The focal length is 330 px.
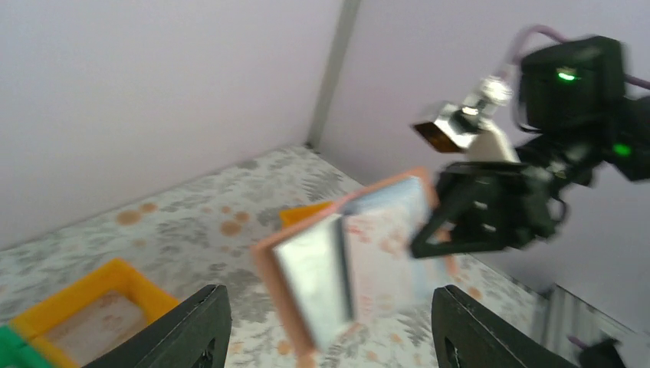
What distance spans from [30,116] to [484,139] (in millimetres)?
543

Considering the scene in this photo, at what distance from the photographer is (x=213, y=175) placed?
0.753 meters

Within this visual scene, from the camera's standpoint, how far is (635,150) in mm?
260

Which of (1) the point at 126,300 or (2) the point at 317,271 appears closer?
(2) the point at 317,271

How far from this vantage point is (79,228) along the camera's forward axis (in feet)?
1.808

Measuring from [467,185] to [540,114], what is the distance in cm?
9.9

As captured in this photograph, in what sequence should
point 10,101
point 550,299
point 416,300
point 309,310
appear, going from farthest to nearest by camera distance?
point 550,299 > point 10,101 > point 416,300 > point 309,310

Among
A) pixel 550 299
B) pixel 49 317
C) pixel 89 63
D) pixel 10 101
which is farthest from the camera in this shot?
pixel 550 299

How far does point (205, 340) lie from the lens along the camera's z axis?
8.1cm

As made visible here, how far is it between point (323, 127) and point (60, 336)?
0.759 metres

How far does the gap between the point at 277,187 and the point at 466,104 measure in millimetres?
568

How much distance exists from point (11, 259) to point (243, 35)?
1.690 feet

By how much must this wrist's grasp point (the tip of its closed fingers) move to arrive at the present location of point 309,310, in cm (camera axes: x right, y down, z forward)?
(-1.4, 5.8, 14.7)

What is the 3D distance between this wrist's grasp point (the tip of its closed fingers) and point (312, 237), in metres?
0.149

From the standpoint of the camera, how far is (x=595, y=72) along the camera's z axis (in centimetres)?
25.5

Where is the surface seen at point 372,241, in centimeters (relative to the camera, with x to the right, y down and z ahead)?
(3.6, 4.5, 26.0)

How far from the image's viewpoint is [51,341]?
37.3cm

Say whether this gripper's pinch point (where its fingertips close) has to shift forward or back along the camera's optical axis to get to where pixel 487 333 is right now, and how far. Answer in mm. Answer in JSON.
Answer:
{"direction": "back", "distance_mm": 29}

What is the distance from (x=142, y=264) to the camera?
1.735 ft

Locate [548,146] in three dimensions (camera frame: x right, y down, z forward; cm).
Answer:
(19.4, -3.2, 28.7)

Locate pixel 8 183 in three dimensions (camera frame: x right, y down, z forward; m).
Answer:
(-0.437, 0.001, 0.450)

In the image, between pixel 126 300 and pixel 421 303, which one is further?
pixel 126 300

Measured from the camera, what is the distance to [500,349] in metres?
0.061

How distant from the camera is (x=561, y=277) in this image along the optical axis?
738 mm

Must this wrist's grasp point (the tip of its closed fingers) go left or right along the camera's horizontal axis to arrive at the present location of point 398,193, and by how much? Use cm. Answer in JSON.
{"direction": "right", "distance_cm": 5.6}

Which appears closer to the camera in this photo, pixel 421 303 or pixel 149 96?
pixel 421 303

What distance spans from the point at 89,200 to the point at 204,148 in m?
0.228
